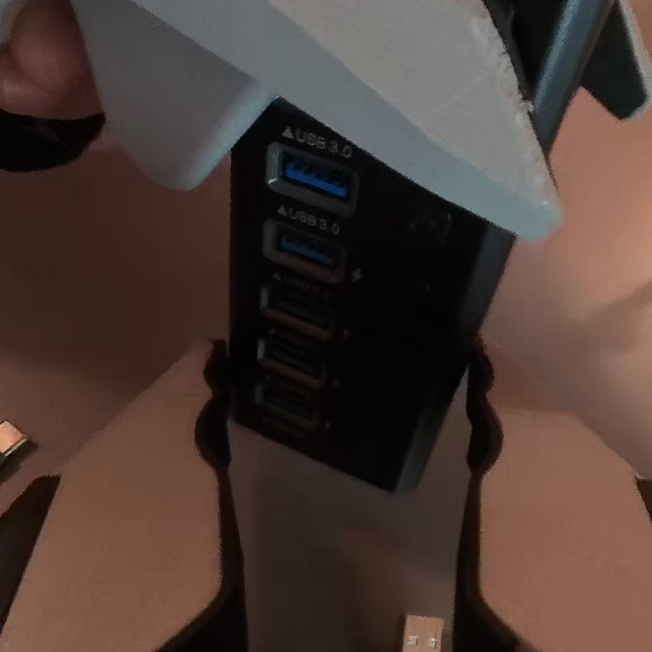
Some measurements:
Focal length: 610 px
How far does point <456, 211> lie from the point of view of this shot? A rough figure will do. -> Looks like 10 centimeters.
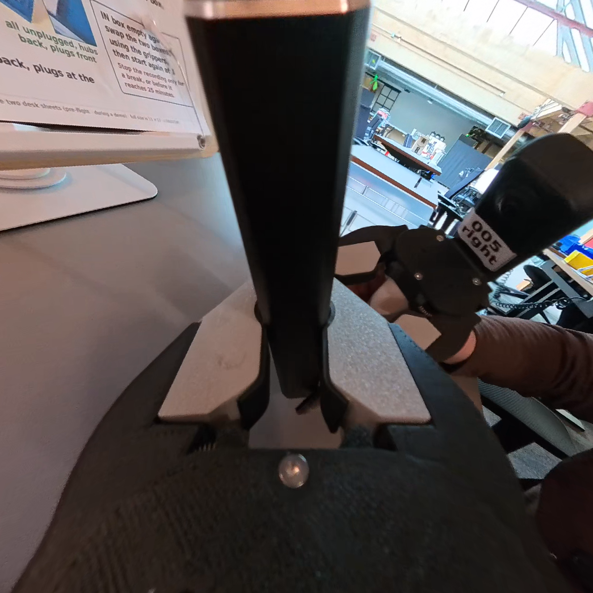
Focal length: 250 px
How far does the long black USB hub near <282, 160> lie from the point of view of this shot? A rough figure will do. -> Looks like 5 centimeters.
